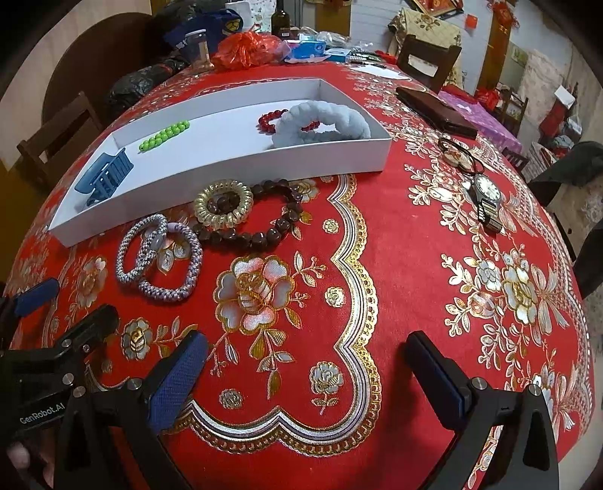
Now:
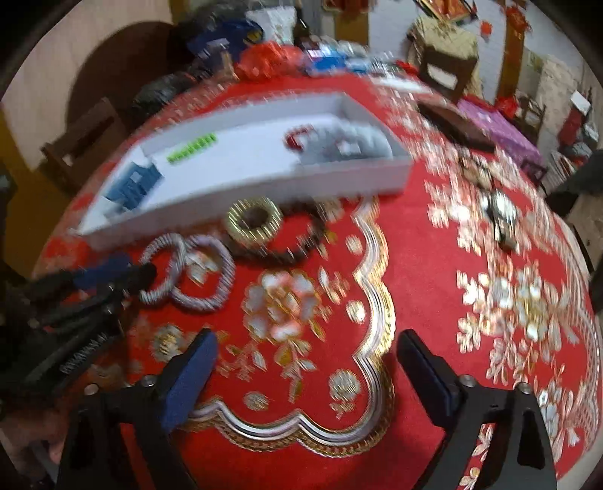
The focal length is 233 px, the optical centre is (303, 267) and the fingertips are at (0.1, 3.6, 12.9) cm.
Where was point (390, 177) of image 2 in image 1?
[368, 157]
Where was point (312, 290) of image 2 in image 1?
[286, 275]
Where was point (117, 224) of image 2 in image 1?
[86, 216]
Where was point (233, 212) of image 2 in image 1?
[202, 196]
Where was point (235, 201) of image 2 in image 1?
[205, 186]
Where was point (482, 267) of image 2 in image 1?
[467, 249]
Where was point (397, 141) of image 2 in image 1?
[376, 121]
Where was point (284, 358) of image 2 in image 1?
[258, 350]
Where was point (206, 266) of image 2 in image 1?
[175, 254]
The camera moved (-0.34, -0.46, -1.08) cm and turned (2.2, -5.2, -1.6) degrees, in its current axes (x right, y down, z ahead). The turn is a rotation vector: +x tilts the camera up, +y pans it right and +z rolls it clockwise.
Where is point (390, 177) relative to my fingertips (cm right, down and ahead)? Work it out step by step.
In image 1: (368, 157)
Lens distortion: too large to triangulate
Depth: about 17.5 cm
Right of the camera: about 7.3 cm
Down from the camera: about -7.6 cm
From the fingertips = (right, down, depth) - fingertips = (7.3, -7.6, 17.5) - (0.1, 3.6, 12.9) = (7.2, -11.2, 4.6) cm
Between the fingers? no
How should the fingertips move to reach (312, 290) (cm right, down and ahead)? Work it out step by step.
In image 1: (286, 275)
Lens distortion: small
With the camera's turn undone = (286, 275) rotated by (-2.2, 5.2, 1.6) degrees = (307, 284)
Shift in y = 284 - 290 = -6 px, too small to triangulate
Depth: about 14.4 cm
Right of the camera = (x - centre x) * depth / focal length = (312 - 303) * 14.4 / 233 = 0.6 cm
Down from the camera = (y - centre y) * depth / focal length = (290 - 267) * 14.4 / 233 = 1.4 cm
From the fingertips = (right, down, depth) - fingertips = (0.6, 1.4, 14.4) - (0.1, 3.6, 12.9) = (0.5, -2.2, 1.5) cm
Between the fingers? no
